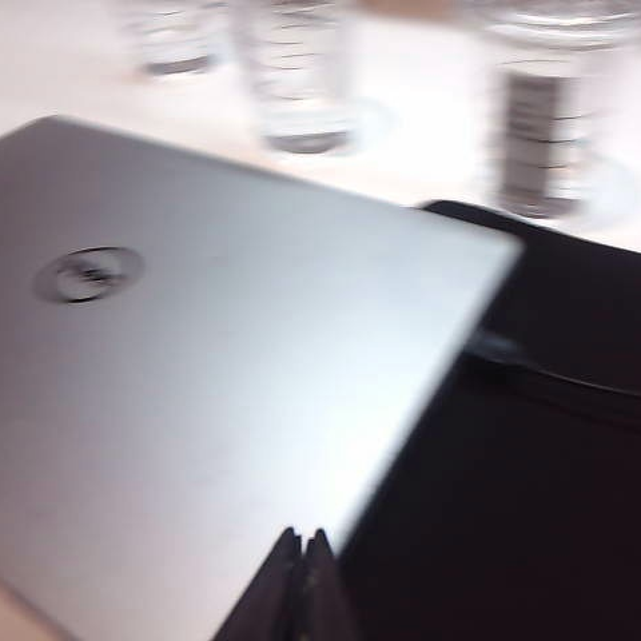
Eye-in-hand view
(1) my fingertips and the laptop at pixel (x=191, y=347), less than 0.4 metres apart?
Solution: Yep.
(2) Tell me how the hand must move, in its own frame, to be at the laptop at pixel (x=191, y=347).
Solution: 0.061 metres to the left, 0.051 metres down, 0.132 metres forward.
